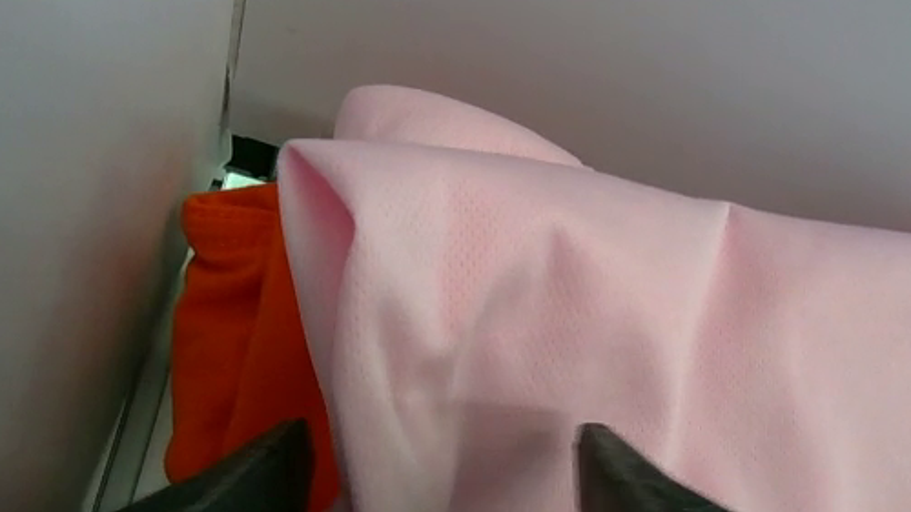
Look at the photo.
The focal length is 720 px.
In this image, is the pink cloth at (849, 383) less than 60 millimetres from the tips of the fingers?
No.

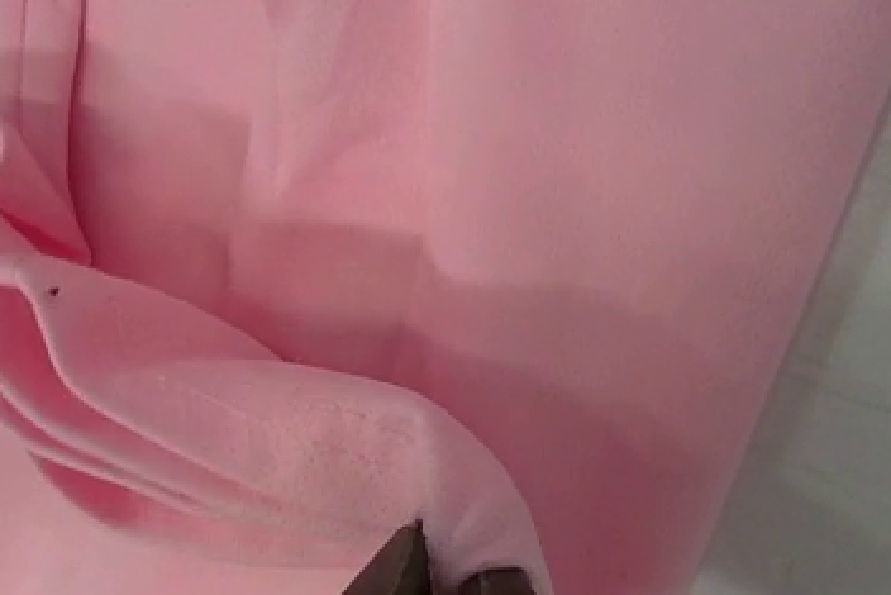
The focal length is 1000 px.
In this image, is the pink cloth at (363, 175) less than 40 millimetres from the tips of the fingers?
No.

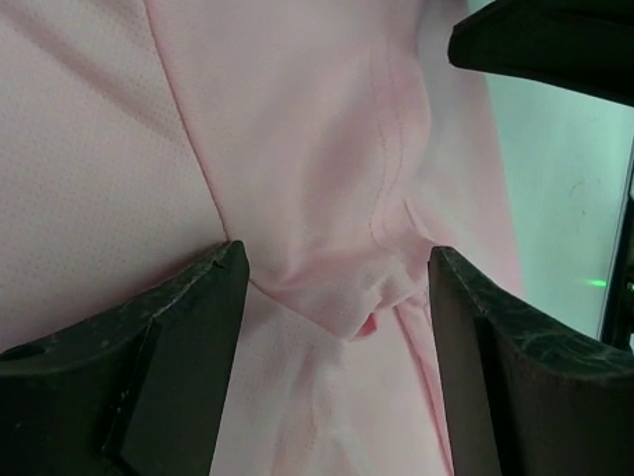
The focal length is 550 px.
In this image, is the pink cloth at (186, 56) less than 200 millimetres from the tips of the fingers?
Yes.

